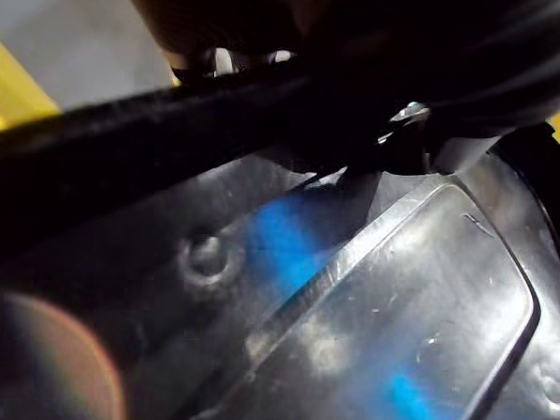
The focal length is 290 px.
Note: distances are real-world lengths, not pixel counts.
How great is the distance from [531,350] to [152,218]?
0.525ft

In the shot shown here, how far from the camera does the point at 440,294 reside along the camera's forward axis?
4.83 inches

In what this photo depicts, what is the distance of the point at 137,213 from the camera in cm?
8.4

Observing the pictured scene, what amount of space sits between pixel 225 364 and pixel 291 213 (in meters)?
0.05

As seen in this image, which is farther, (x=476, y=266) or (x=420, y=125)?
(x=476, y=266)

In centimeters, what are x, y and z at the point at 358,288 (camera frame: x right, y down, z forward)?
(2.9, 2.9, 10.8)

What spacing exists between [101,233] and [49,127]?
0.096 feet

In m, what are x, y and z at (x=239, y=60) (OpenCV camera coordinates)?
(-0.012, -0.044, 0.088)

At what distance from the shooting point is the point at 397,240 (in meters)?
0.12

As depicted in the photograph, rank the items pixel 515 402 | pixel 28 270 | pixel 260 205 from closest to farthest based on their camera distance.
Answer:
1. pixel 28 270
2. pixel 260 205
3. pixel 515 402

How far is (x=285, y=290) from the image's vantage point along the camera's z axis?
0.307 ft

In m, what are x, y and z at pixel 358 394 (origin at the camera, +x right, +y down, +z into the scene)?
(0.025, 0.058, 0.091)

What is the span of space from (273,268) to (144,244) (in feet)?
0.13

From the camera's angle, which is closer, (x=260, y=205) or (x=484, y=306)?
(x=260, y=205)

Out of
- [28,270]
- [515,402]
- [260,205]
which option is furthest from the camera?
[515,402]

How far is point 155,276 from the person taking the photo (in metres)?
0.08

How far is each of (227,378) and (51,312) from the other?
4.6cm

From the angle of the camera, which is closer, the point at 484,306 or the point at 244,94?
the point at 244,94

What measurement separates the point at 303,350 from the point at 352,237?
0.151ft

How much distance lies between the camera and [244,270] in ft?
0.30

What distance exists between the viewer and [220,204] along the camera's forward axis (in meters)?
0.09

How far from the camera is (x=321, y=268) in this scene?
103 millimetres

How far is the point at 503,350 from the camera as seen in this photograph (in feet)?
0.40
